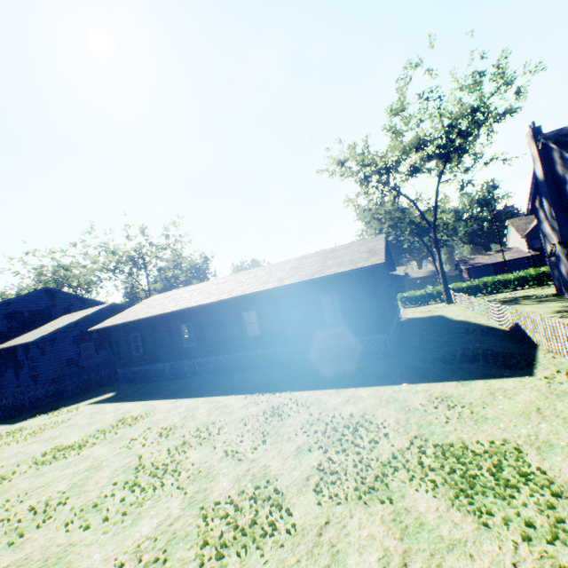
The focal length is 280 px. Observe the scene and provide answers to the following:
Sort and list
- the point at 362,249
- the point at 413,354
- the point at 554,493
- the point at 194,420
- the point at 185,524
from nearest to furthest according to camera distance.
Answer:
the point at 554,493, the point at 185,524, the point at 194,420, the point at 413,354, the point at 362,249

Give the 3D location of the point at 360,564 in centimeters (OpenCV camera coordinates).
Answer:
(100, 366, 370)

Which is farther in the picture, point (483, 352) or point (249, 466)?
point (483, 352)

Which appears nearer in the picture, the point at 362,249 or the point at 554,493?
the point at 554,493

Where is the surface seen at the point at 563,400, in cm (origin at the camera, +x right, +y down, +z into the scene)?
(658, 275, 669)

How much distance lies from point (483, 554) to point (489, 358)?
8.84 metres

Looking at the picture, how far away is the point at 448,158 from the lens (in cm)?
2733

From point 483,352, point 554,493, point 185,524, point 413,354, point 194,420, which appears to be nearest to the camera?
point 554,493

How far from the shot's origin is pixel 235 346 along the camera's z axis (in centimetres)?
1756

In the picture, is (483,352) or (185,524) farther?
(483,352)

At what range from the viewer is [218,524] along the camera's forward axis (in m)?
4.94

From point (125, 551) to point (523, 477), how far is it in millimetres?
6606

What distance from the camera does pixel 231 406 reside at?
1120 cm

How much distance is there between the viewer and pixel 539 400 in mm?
6910

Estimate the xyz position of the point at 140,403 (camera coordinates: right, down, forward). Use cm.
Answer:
(-733, 610, 1452)

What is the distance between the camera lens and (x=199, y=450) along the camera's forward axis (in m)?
7.90

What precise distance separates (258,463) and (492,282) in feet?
117

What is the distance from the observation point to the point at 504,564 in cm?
335

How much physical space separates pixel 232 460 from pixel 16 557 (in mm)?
4052

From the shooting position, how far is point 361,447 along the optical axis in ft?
20.9

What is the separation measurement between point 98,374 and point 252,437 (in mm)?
20207

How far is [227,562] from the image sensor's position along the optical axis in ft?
13.4

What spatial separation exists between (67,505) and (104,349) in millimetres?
21138
